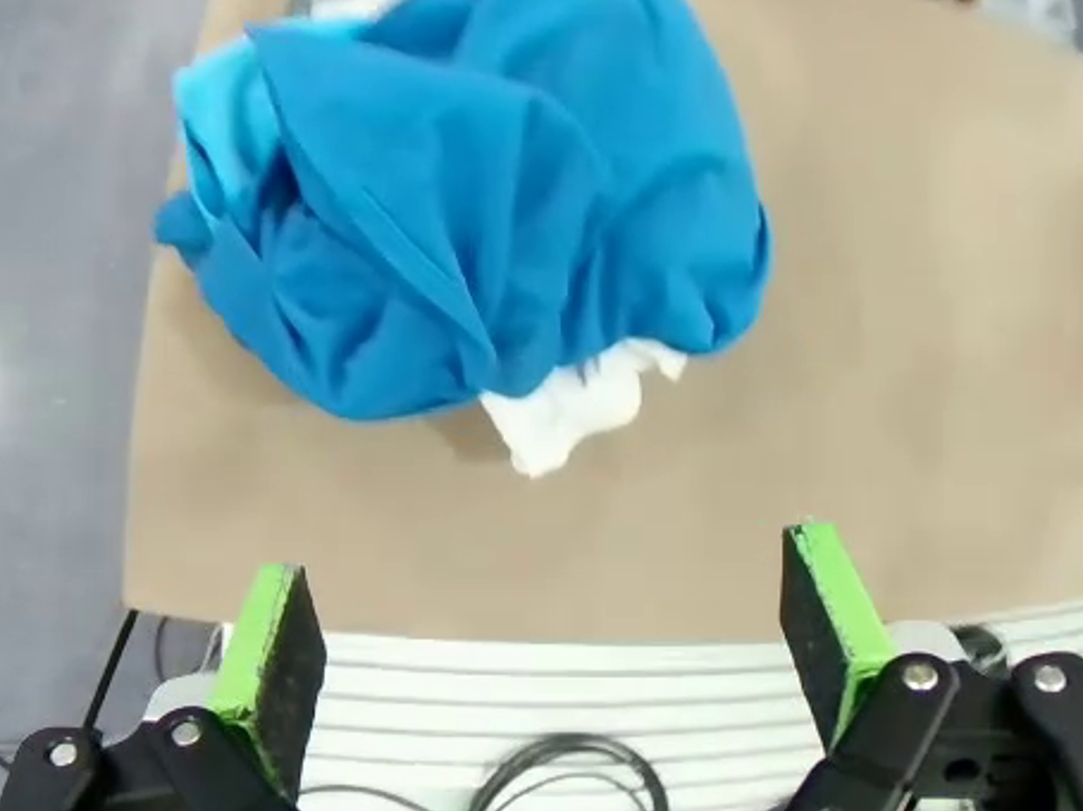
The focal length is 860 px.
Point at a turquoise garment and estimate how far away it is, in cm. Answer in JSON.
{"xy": [480, 187], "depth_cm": 31.8}
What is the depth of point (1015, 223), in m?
0.756
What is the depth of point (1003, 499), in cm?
70.8
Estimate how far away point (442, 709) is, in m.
0.685
